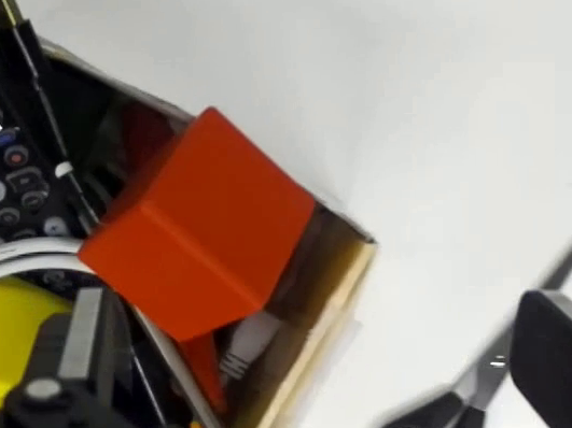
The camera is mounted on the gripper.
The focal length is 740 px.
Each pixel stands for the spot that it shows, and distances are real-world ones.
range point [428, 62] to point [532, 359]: 210 mm
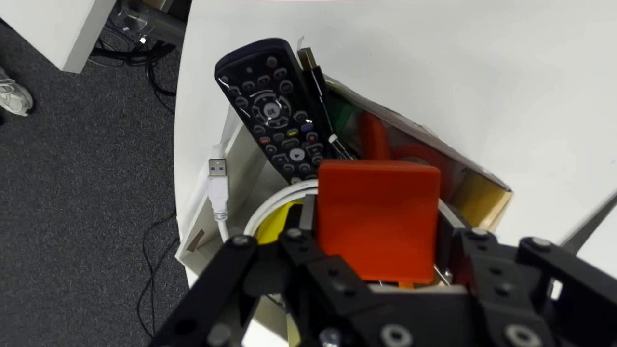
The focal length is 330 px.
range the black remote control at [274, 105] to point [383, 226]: 103 mm
